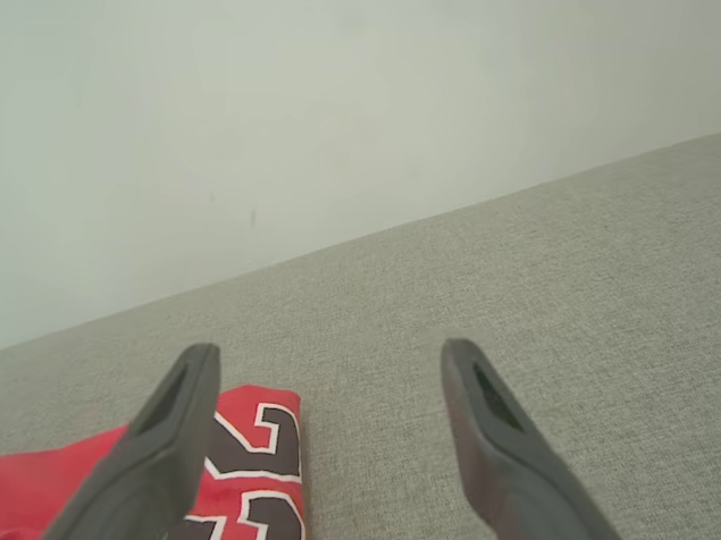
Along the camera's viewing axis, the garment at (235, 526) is 17.7 centimetres out.
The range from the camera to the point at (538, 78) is 57.9 centimetres.
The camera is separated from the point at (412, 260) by 38.3 centimetres.
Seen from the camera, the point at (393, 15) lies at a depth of 55.6 centimetres.
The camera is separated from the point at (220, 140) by 59.4 centimetres.
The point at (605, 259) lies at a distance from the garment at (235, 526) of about 24.0 centimetres.
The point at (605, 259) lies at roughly 30.9 centimetres from the camera.
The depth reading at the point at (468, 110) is 58.9 centimetres.
